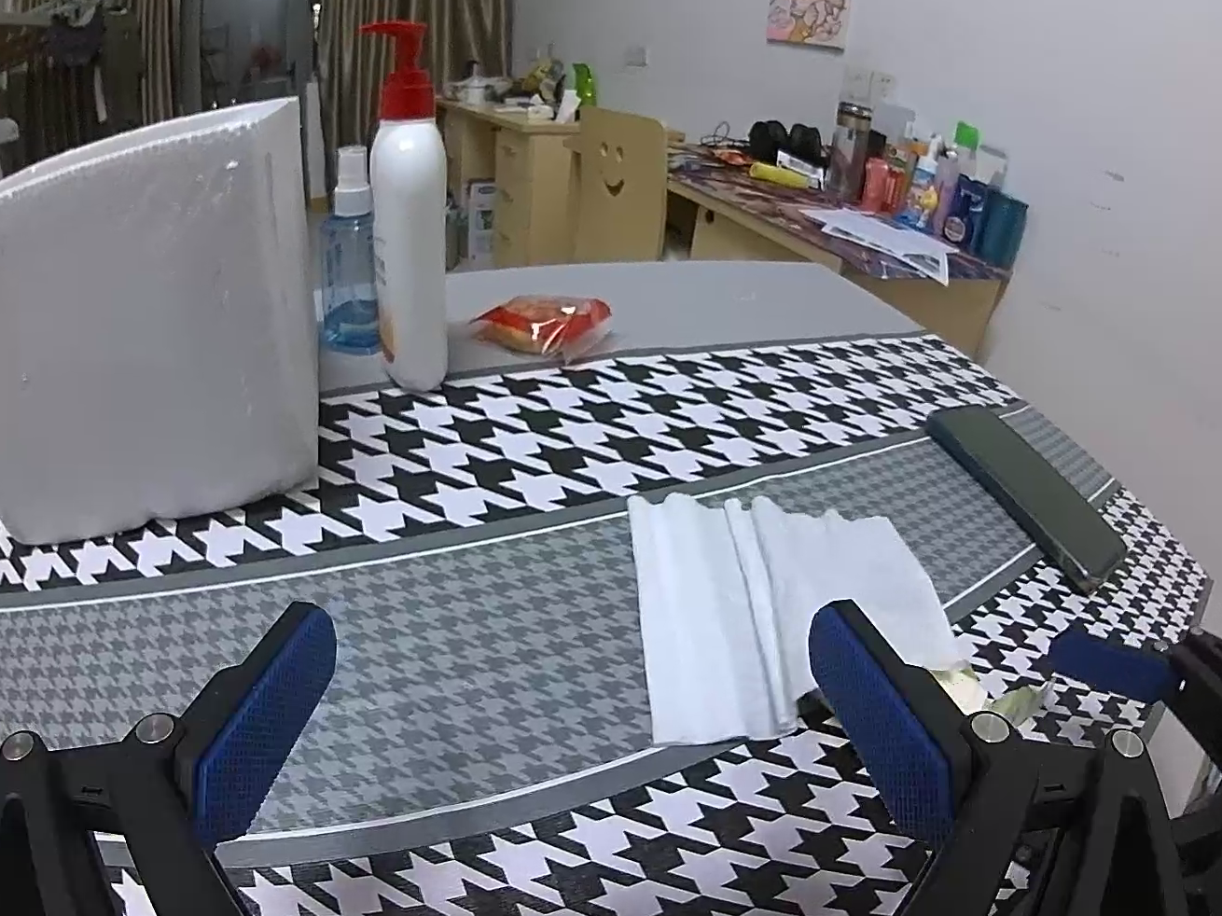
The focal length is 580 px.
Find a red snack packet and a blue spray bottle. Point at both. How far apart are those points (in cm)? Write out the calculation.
Red snack packet: at (544, 326), depth ≈ 34.7 cm
Blue spray bottle: at (348, 274), depth ≈ 32.2 cm
Difference in the image plane ≈ 12.3 cm
Depth difference = 34.7 - 32.2 = 2.5 cm
Straight-line distance = sqrt(difference in the image plane^2 + depth difference^2) = sqrt(12.3^2 + 2.5^2) = 12.6 cm
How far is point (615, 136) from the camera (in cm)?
105.4
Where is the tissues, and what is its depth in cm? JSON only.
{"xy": [763, 610], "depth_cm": 20.1}
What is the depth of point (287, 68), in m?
2.725
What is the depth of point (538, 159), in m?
1.608
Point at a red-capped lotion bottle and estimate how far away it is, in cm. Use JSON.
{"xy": [409, 237], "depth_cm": 26.2}
